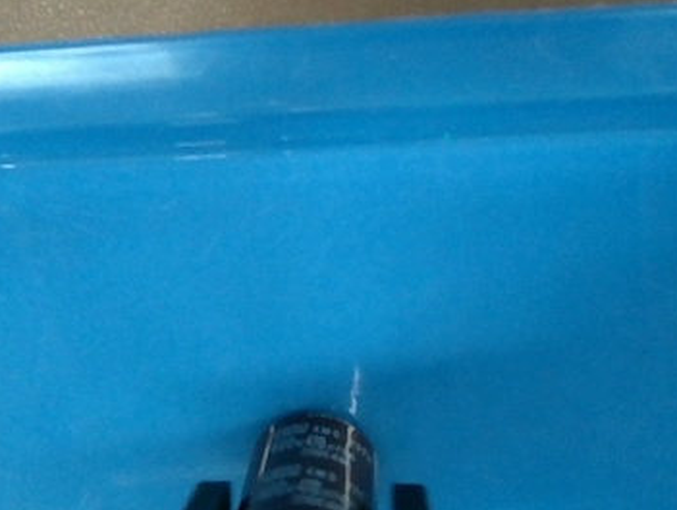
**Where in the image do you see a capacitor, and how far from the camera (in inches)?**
x=305, y=505, 5 in

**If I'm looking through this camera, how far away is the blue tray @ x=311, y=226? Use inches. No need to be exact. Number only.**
6

